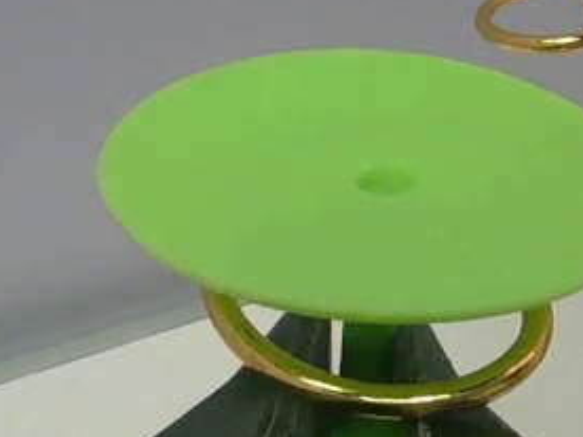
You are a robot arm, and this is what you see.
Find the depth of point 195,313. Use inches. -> 23.8 inches.
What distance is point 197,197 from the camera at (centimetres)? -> 11.5 centimetres.
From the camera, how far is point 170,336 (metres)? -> 0.575 metres.
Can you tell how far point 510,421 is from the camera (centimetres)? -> 48.8 centimetres.
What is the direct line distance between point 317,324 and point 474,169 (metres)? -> 0.033 metres.
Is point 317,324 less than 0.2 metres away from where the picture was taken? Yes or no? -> Yes.
